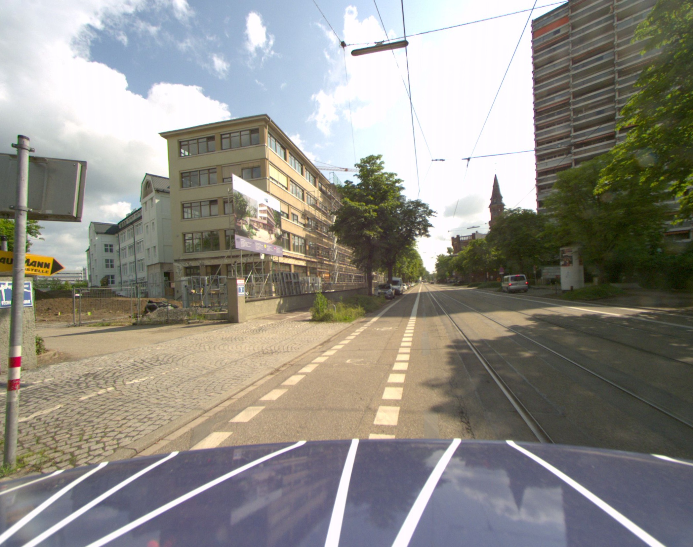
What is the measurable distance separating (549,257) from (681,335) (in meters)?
32.8

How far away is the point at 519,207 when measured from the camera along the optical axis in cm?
3976

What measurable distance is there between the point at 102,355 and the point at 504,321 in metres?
12.4

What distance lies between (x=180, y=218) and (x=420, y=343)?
3886 centimetres

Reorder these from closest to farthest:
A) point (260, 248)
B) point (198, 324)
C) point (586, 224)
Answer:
point (198, 324)
point (260, 248)
point (586, 224)

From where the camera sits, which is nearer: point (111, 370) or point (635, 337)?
point (111, 370)

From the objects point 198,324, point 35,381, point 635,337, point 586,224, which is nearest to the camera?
point 35,381

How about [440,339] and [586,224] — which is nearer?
[440,339]

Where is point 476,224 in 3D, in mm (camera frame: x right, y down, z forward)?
(18038, -6669, 41294)

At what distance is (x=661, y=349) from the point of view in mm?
5956

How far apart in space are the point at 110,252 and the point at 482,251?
90251 mm

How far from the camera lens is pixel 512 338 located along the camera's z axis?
7.66 metres

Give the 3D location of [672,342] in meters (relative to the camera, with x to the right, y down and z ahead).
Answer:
(7.42, 1.57, 6.52)

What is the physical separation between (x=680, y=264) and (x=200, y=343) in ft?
94.4

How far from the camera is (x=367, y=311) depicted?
1718 centimetres

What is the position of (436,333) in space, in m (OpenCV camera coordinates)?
(2.78, 1.84, 9.11)

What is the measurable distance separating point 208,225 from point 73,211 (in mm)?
36803

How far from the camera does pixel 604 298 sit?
18706mm

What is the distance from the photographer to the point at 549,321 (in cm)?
1007

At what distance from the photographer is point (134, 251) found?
6995cm

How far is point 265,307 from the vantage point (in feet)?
50.7

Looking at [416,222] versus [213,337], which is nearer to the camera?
[213,337]

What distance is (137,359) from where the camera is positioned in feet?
24.4
